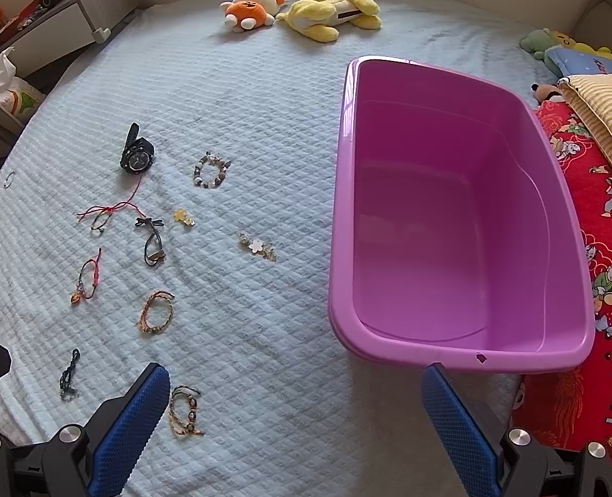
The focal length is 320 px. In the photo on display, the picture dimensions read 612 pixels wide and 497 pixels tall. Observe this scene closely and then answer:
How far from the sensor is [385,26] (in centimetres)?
71.2

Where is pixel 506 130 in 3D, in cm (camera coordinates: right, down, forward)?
(28.0, -17.5, 36.1)

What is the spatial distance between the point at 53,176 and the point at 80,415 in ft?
1.715

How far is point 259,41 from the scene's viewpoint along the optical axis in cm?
68.1

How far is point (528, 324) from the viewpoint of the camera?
0.288 meters

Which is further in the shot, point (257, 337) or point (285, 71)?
point (285, 71)

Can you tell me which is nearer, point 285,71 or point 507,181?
point 507,181

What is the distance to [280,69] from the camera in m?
0.616

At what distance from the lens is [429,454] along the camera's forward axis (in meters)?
0.306

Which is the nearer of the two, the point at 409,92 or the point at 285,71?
the point at 409,92

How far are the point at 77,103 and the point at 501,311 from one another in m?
1.062

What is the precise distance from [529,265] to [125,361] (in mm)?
540

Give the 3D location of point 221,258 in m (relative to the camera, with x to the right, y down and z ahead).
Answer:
(-0.116, 0.012, 0.427)

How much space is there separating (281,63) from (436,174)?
419 mm

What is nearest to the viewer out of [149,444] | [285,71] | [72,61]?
[149,444]

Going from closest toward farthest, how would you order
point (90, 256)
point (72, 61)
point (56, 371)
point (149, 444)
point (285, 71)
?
1. point (149, 444)
2. point (56, 371)
3. point (90, 256)
4. point (285, 71)
5. point (72, 61)

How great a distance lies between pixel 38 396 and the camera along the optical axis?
33.9cm

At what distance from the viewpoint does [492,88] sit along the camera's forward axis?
0.332 meters

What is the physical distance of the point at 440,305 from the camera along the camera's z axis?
1.286ft

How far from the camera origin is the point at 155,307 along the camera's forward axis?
0.404m

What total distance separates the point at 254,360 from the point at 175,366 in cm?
10.9

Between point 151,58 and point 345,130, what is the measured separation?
760mm

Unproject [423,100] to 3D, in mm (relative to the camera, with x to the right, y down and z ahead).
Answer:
(159, -205, 380)
